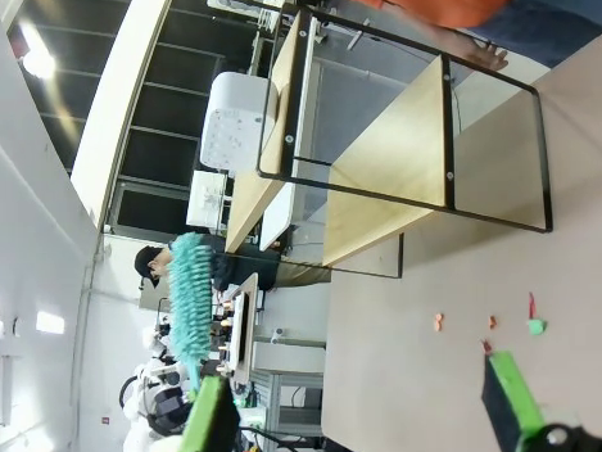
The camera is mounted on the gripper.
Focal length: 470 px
In this photo, does the surface at [551, 289] lie less than 20 cm from the point the shot was taken from? Return a boolean.
Answer:
false
In terms of depth, which comes first from the camera: the surface at [370, 313] or the shelf @ [383, 145]?
Answer:
the shelf @ [383, 145]
How far does the surface at [105, 185] lie from the point of view of this shot?
Answer:
521.2 cm
What's the distance to the surface at [401, 159] from the camera position?
Answer:
58.3 cm
